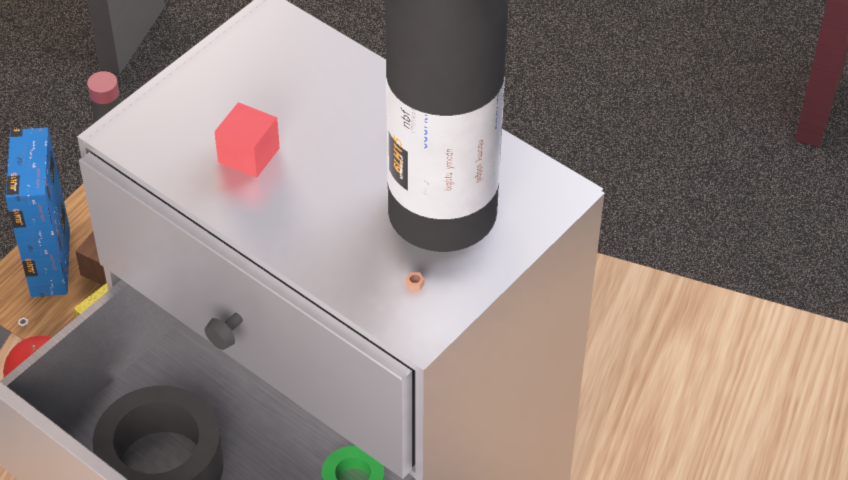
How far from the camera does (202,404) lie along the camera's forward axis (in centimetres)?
167.5

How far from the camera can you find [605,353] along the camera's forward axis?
1974 millimetres

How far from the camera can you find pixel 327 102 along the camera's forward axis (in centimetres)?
157.4

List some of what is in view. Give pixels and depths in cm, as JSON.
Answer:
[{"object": "nut", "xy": [415, 285], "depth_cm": 144.0}]

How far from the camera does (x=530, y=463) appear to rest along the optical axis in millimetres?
1714

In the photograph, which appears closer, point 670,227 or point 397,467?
point 397,467

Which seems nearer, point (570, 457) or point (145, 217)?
point (145, 217)

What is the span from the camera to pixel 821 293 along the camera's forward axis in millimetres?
3081

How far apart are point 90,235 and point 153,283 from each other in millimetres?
442

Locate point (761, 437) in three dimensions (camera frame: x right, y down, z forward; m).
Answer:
(0.345, 0.202, 1.907)

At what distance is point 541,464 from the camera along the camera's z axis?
1741 millimetres

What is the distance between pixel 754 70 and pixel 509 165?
1974 millimetres

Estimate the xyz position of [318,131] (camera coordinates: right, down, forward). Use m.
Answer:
(-0.088, -0.090, 1.552)

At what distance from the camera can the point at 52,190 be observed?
6.407 ft

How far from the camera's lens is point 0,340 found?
2.644 meters

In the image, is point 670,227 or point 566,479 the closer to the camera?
point 566,479

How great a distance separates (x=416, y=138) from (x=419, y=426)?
235 mm

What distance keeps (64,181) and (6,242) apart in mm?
160
